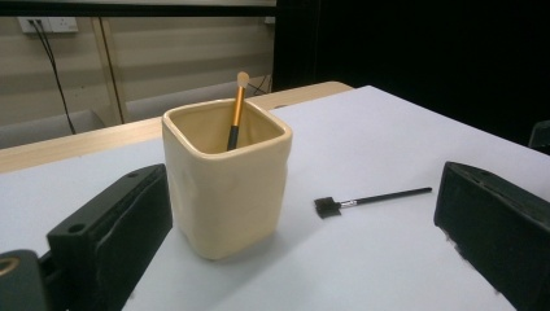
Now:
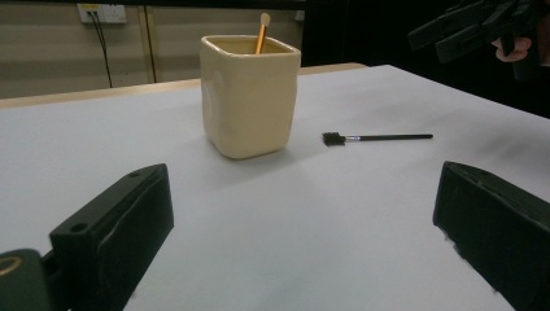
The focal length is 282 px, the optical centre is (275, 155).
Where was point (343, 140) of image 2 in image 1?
[338, 208]
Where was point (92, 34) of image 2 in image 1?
[37, 45]
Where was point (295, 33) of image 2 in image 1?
[266, 36]
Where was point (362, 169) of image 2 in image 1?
[365, 252]
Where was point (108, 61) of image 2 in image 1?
[58, 75]
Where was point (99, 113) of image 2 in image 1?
[36, 192]
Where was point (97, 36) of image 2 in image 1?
[43, 48]
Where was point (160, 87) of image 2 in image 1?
[117, 132]
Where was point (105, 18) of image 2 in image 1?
[52, 27]
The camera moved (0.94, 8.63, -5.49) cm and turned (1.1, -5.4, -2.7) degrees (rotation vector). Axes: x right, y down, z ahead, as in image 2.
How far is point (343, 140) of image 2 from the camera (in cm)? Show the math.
Match in image 1: (338, 208)
Lens distortion: small
Corrected for the turn = (338, 208) rotated by (-1.1, 5.4, 2.7) degrees = (364, 219)
Parallax in y = 219 - 140 = 79 px
Pixels from centre = 219 - 155 = 64 px
Depth = (focal length * move down - pixels from centre * move ahead) / parallax = (282 * 8.63 - 64 * (-5.49)) / 79 = (2433.66 - (-351.36)) / 79 = 2785.02 / 79 = 35.3 cm
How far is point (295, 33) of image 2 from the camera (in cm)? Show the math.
Match in image 1: (266, 36)
Lens distortion: small
Corrected for the turn = (266, 36) rotated by (-1.1, 5.4, 2.7) degrees = (298, 42)
Parallax in y = 42 - 33 = 9 px, too small to triangulate
Depth: about 183.4 cm
